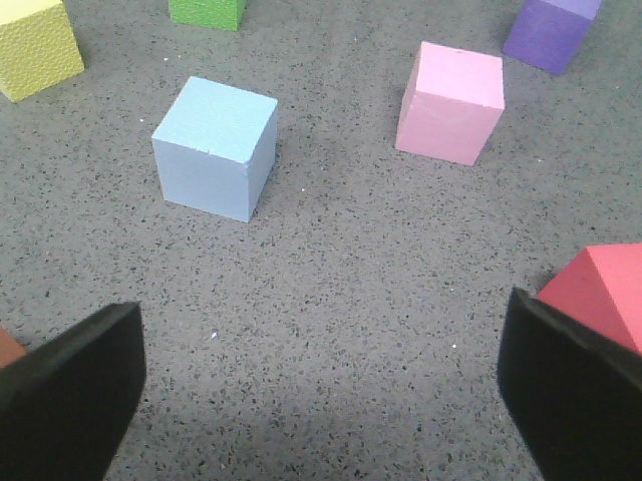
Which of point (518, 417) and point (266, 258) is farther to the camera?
point (266, 258)

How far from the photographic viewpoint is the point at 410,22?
19.47 inches

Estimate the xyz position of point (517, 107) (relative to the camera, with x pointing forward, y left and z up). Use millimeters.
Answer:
(434, -171, 97)

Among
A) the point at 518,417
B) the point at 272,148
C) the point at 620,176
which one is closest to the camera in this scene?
the point at 518,417

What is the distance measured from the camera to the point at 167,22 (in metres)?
0.45

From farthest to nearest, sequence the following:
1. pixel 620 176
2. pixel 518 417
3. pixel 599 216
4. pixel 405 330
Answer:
1. pixel 620 176
2. pixel 599 216
3. pixel 405 330
4. pixel 518 417

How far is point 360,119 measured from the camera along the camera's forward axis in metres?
0.40

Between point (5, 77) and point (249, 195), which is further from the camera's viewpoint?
point (5, 77)

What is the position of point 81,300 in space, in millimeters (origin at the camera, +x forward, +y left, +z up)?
(286, 138, -47)

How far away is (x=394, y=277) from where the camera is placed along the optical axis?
1.048 feet

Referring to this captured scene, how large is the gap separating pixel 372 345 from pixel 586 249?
132mm

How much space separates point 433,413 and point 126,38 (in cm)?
38.2

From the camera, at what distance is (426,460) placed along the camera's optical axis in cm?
25.7

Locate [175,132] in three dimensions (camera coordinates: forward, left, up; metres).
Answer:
(0.289, 0.086, 0.050)

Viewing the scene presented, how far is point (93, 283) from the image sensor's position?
29.3cm

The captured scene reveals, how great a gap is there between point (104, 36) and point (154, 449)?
0.34 meters

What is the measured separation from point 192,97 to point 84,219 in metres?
0.10

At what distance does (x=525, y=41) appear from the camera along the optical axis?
462mm

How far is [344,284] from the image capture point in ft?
1.02

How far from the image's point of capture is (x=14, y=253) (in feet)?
0.98

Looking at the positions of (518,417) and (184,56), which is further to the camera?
(184,56)

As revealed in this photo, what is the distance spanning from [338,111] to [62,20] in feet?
0.70

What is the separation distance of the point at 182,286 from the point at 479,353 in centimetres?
18.3
